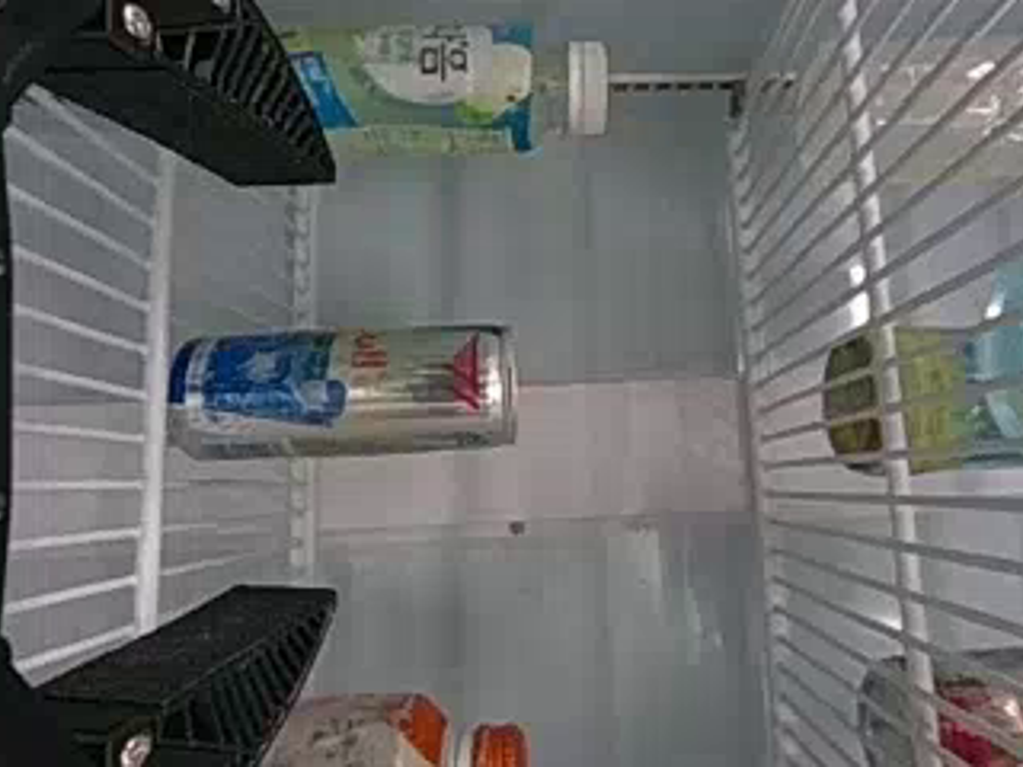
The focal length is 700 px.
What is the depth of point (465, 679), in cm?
42.2
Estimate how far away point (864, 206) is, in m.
0.274
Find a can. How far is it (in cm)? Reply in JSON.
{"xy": [305, 391], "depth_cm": 26.5}
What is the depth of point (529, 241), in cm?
45.6
